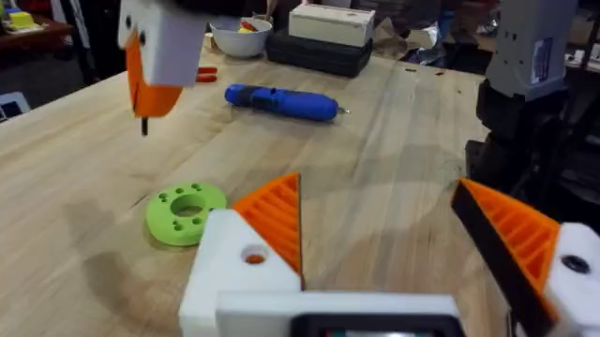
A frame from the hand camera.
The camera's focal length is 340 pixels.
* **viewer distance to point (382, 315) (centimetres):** 10
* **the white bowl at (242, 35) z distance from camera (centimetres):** 79
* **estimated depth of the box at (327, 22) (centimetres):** 79
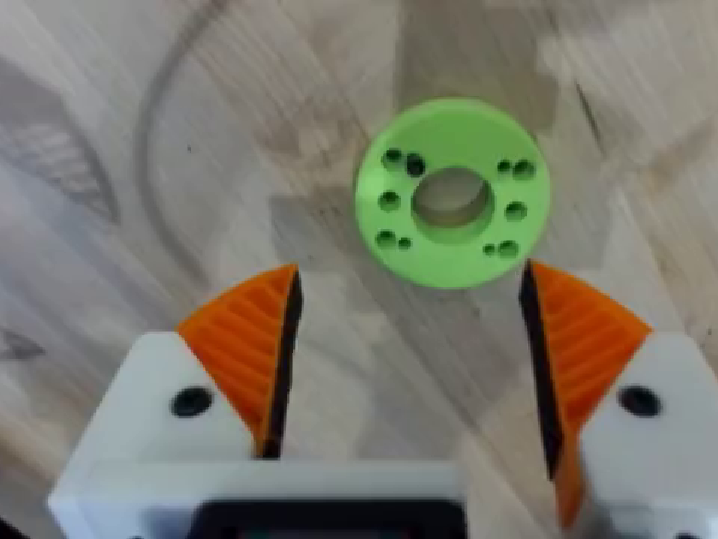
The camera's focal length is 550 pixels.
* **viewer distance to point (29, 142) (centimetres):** 26
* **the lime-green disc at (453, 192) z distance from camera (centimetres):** 26
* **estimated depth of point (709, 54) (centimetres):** 23
